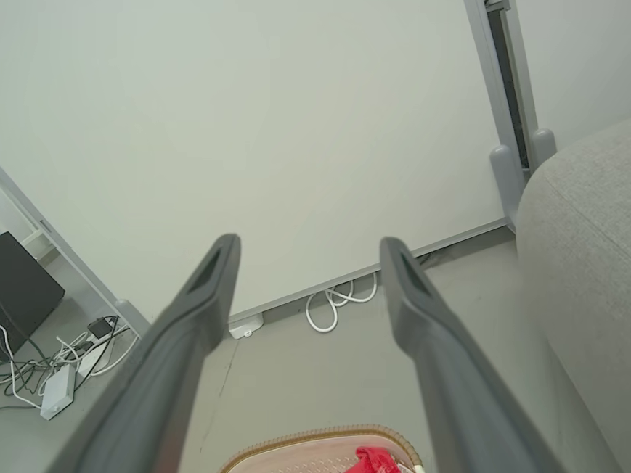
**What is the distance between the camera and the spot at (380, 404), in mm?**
650

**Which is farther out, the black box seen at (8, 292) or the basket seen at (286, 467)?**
black box

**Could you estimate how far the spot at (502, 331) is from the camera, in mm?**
657

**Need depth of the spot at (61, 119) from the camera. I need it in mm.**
690

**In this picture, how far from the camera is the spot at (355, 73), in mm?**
634

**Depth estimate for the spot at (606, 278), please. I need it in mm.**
285

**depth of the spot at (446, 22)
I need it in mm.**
587

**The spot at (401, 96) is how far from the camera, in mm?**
652

